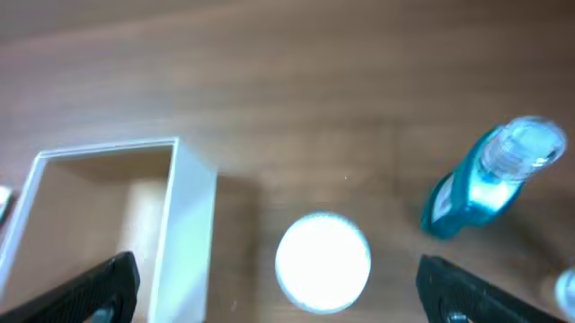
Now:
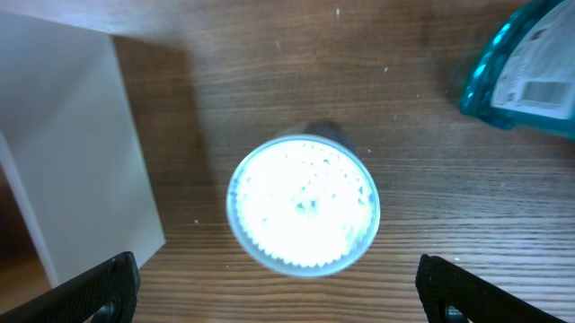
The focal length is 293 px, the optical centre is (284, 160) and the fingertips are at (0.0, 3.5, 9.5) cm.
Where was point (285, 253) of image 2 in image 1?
[308, 298]
